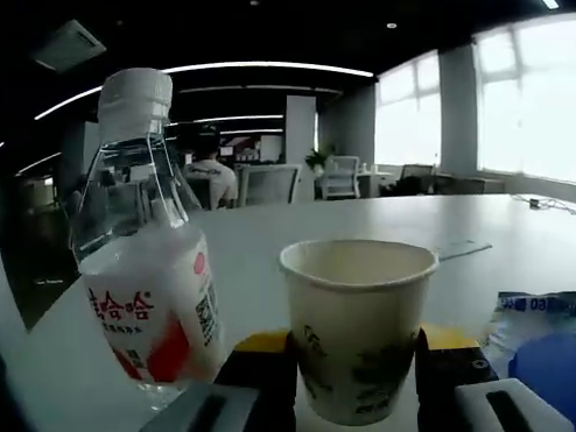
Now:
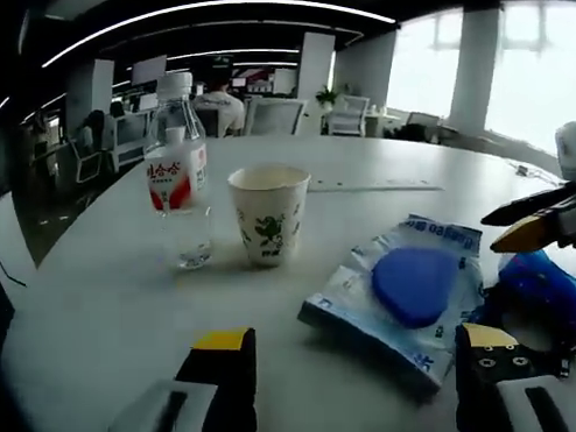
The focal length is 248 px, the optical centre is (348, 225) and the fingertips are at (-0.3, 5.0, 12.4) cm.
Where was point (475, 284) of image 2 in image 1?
out of view
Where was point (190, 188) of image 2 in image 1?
[188, 340]
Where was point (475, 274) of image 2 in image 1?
out of view
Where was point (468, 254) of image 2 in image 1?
out of view
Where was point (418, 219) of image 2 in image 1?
[513, 297]
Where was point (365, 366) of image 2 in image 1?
out of view
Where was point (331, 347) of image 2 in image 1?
out of view
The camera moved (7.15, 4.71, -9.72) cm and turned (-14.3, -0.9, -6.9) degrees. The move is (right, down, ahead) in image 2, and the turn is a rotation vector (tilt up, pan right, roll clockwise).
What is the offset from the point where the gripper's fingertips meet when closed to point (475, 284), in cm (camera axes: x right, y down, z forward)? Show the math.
In image 1: out of view, so can't triangulate
Depth by eye ≈ 21.3 cm
Right of the camera ≈ 12.3 cm
Down from the camera ≈ 5.7 cm
Offset = (right, down, depth) - fingertips = (12.3, 5.7, 21.3) - (-0.3, 5.0, 12.4) = (12.6, 0.7, 8.9) cm
Would the fingertips close on that exact spot? no
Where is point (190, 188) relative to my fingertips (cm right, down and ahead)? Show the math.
In image 1: (188, 340)
Lens distortion: too large to triangulate
Depth by eye ≈ 16.9 cm
Right of the camera ≈ -12.8 cm
Down from the camera ≈ -3.1 cm
Offset = (right, down, depth) - fingertips = (-12.8, -3.1, 16.9) - (-0.3, 5.0, 12.4) = (-12.5, -8.1, 4.5) cm
Would the fingertips close on that exact spot? no
